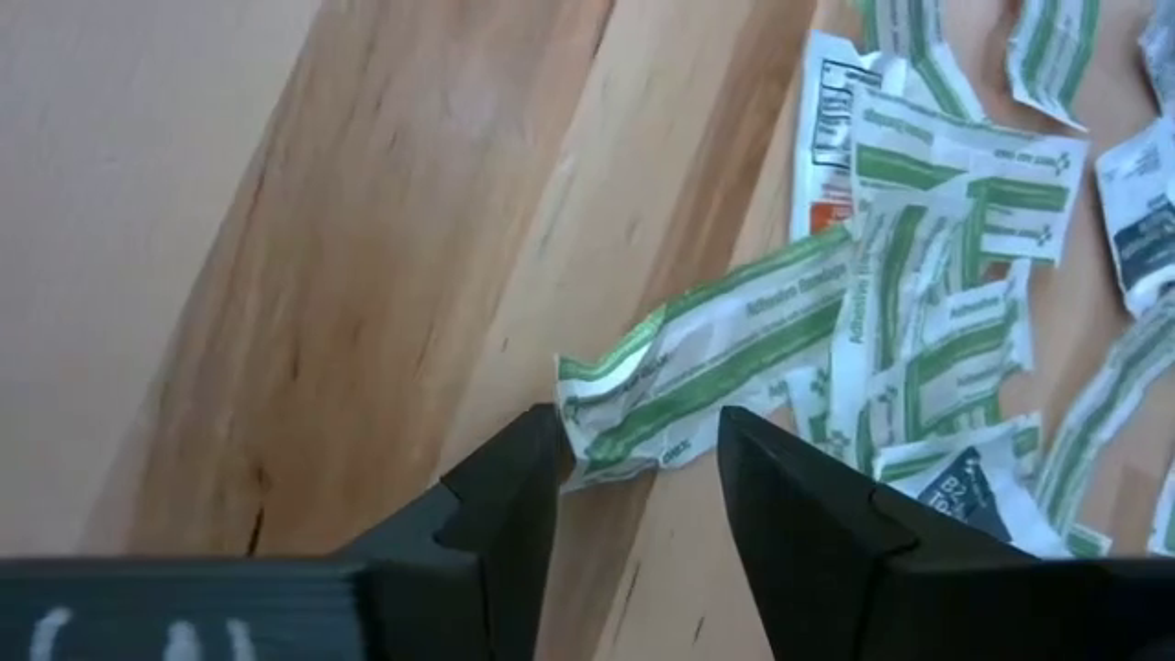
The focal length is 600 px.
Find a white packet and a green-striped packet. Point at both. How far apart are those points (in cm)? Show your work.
White packet: pixel (1135, 166), depth ≈ 19.0 cm
Green-striped packet: pixel (704, 358), depth ≈ 12.1 cm
Gap in the image plane ≈ 16.4 cm
Depth gap = 19.0 - 12.1 = 6.9 cm
Total distance = sqrt(gap in the image plane^2 + depth gap^2) = sqrt(16.4^2 + 6.9^2) = 17.8 cm
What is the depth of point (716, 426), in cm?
12.3
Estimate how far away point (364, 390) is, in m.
0.094
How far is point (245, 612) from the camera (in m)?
0.034
